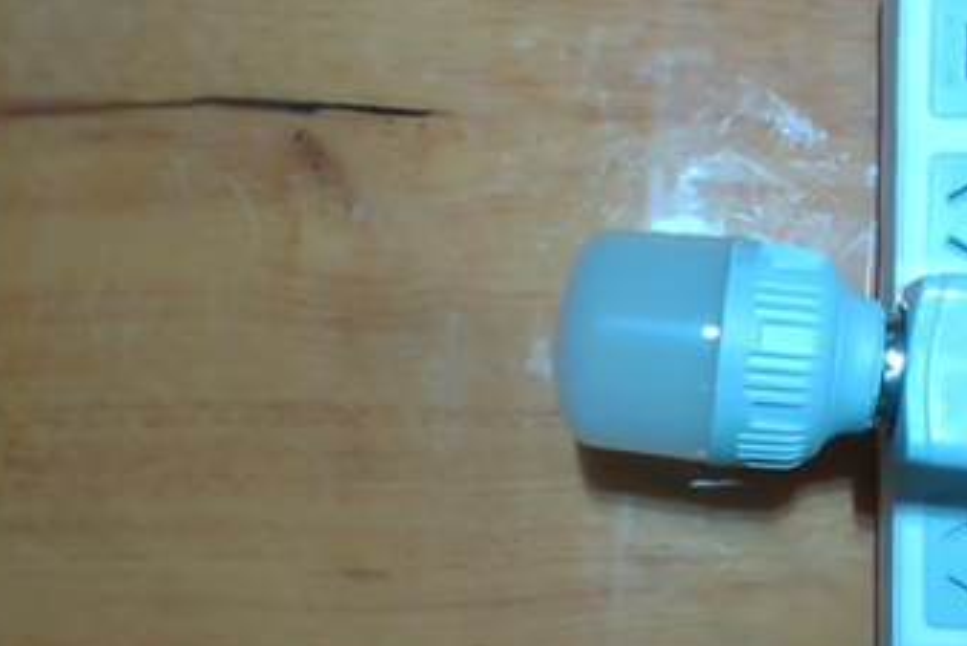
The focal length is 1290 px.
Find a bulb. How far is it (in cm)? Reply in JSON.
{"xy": [718, 337], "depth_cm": 26.2}
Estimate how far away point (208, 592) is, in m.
0.354
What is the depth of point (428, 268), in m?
0.355
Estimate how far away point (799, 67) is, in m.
0.354
